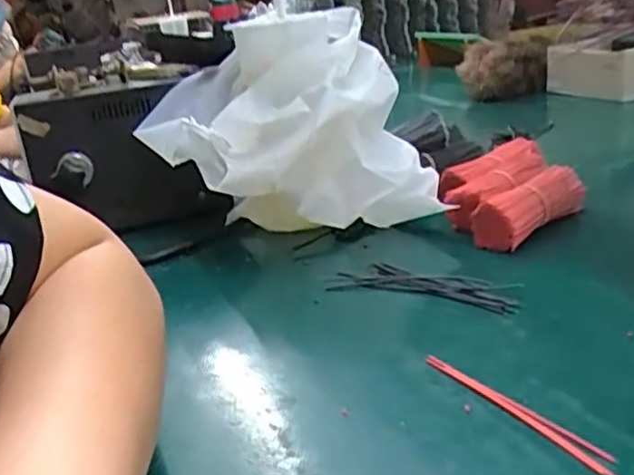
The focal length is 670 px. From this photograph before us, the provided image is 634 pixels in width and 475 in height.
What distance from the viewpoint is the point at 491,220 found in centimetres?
50.2

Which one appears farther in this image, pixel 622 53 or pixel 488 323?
pixel 622 53

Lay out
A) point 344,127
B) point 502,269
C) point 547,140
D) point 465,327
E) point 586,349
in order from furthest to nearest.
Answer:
1. point 547,140
2. point 344,127
3. point 502,269
4. point 465,327
5. point 586,349

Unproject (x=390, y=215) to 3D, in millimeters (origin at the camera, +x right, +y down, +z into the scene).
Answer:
(59, -18, 543)

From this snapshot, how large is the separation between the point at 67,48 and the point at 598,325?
148.4 centimetres

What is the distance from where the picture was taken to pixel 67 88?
0.588m

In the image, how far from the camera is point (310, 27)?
1.810 feet

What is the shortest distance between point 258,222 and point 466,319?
24.2 centimetres

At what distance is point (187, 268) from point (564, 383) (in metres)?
0.308

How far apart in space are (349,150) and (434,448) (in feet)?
0.919

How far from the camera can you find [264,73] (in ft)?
1.771

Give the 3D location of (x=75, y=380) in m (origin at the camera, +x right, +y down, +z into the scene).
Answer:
(-0.089, 0.053, 0.245)

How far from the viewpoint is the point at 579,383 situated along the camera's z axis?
337mm

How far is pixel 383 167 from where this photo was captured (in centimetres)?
52.1

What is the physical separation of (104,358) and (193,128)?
0.314 meters

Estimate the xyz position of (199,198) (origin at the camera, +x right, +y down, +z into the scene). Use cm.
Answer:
(-11.4, -3.8, 64.7)

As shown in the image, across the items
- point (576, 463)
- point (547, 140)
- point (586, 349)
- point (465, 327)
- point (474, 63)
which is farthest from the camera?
point (474, 63)

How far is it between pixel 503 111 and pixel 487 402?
707 millimetres

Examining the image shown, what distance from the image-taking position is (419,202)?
532mm

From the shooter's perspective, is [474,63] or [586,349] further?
[474,63]

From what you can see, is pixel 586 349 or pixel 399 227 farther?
pixel 399 227

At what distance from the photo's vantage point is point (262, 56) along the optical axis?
0.541m

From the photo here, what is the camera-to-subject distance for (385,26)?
1411 mm
